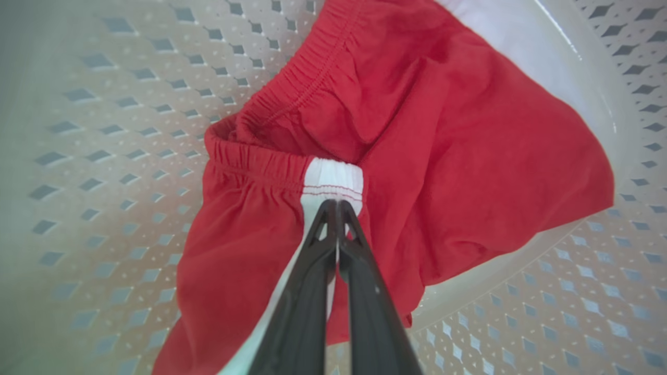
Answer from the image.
Q1. At what distance from the camera does the surface at 159,29 appear? I need it in centimeters.
A1. 8.0 cm.

Q2. I'm checking: the surface at 63,74 further than 3 cm from the camera? Answer yes or no.
A2. Yes.

Q3. Can you tell how far the surface at 239,33 is from the camera? I need it in centimeters.
A3. 10.6 cm.

